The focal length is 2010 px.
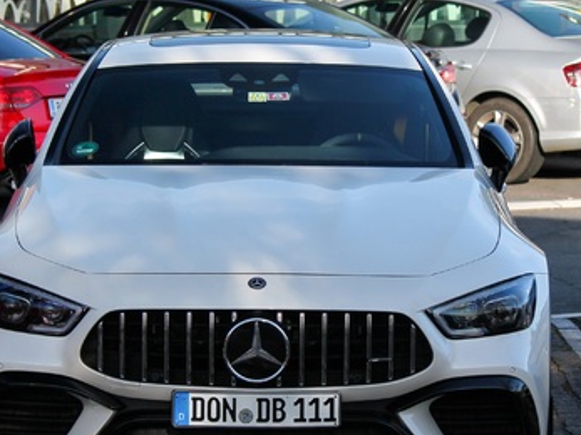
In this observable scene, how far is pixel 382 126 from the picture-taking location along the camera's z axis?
8.10m

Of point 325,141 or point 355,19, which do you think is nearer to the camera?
point 325,141

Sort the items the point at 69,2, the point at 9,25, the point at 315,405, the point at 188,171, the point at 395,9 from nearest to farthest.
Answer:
the point at 315,405
the point at 188,171
the point at 9,25
the point at 395,9
the point at 69,2

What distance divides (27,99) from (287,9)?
10.4ft

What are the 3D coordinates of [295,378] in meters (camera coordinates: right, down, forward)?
(0.02, 0.52, 6.47)

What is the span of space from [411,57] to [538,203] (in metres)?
7.40

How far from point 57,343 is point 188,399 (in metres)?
0.47

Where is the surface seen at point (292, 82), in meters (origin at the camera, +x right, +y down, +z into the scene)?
(0.01, -0.55, 8.29)

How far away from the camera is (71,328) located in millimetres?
6497

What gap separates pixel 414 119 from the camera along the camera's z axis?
8145 millimetres

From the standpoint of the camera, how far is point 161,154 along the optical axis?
7.96 metres

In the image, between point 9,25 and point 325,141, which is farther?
point 9,25

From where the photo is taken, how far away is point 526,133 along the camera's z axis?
17.0 meters

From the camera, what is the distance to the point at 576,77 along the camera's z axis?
16.8 m

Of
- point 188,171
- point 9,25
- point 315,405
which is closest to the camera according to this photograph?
point 315,405

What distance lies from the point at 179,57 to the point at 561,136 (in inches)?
345

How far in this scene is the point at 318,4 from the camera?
56.8ft

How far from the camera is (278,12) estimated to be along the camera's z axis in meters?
16.6

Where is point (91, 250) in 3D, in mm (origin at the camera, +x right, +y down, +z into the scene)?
(-668, 109, 6733)

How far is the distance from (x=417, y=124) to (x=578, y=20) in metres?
9.98

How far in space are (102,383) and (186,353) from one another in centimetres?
29

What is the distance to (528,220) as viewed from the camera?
49.0 ft
